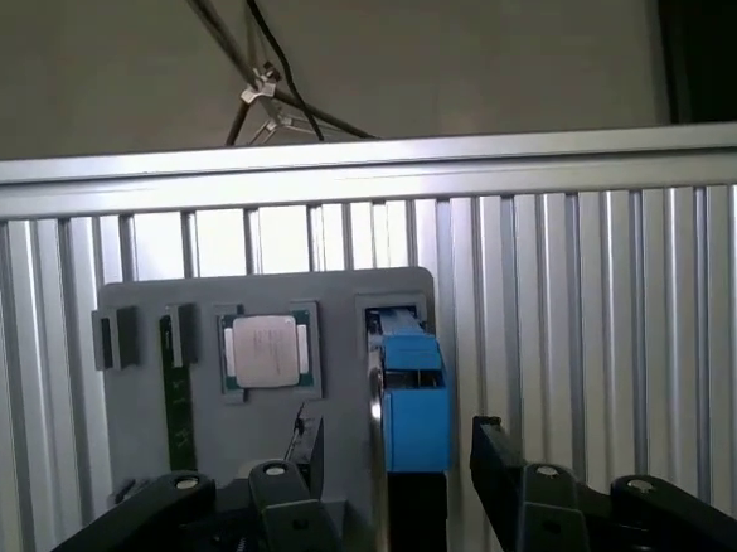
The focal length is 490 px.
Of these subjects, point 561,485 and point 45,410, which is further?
point 45,410

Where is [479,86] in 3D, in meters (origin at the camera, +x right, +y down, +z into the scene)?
(0.229, -0.392, 1.022)

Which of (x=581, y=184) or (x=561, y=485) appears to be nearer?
(x=561, y=485)

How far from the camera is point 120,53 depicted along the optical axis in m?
1.08

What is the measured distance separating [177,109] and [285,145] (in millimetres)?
904

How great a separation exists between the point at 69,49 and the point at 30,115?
0.17 metres

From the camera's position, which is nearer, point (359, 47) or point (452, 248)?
point (452, 248)

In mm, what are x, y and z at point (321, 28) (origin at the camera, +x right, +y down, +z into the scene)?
(-97, -513, 1019)

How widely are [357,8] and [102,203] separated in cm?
88.4

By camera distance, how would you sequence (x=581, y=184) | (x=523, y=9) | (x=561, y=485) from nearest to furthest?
(x=561, y=485), (x=581, y=184), (x=523, y=9)

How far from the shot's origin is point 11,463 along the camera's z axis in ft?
1.02

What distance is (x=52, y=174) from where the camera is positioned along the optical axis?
30.4 centimetres

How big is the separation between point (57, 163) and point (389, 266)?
218 millimetres

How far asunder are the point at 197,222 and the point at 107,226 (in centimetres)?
5.7

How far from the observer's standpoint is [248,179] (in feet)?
1.01

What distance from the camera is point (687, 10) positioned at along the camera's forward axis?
37.81 inches

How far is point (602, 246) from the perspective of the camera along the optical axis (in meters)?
0.31

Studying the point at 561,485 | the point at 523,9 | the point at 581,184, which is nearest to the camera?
the point at 561,485

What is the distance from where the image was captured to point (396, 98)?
1025 millimetres

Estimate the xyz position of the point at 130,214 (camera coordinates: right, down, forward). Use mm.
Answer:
(-150, -39, 308)

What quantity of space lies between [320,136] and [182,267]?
0.74 meters

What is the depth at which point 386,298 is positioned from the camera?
0.29m

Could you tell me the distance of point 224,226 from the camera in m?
0.31
